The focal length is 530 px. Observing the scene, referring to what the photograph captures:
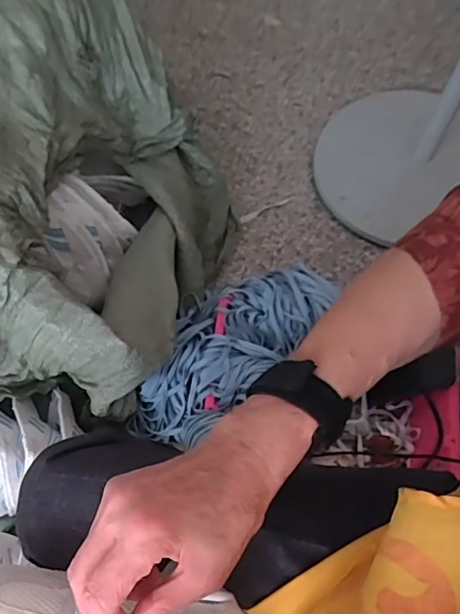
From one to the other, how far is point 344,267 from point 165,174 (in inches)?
16.01

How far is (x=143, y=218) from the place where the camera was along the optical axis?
1.097m

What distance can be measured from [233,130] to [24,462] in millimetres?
948

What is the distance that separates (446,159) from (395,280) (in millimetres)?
1176

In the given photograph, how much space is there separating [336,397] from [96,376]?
44.4cm

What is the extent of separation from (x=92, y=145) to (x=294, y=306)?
42.0 cm

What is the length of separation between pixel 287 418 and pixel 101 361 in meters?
0.396

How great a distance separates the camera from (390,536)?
283 millimetres

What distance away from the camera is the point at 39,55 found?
84.5 centimetres

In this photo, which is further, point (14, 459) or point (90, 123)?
point (90, 123)

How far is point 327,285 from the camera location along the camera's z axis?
88.9 centimetres

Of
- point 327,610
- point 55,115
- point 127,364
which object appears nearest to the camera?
point 327,610

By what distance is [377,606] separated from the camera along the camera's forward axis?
0.269 metres

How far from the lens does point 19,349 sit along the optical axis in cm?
69.3

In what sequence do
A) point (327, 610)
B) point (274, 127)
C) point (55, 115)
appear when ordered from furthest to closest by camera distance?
point (274, 127)
point (55, 115)
point (327, 610)

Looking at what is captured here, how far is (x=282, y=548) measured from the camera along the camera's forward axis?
348mm

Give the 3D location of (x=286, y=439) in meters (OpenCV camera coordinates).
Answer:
(0.032, 0.077, 0.300)

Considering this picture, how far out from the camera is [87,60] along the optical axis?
0.907 metres

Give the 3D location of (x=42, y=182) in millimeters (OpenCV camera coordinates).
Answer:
(-263, -156, 777)

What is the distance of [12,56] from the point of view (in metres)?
0.822

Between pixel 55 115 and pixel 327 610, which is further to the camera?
pixel 55 115

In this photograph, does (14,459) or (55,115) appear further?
(55,115)

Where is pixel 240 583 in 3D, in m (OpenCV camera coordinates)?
(0.010, 0.196, 0.342)
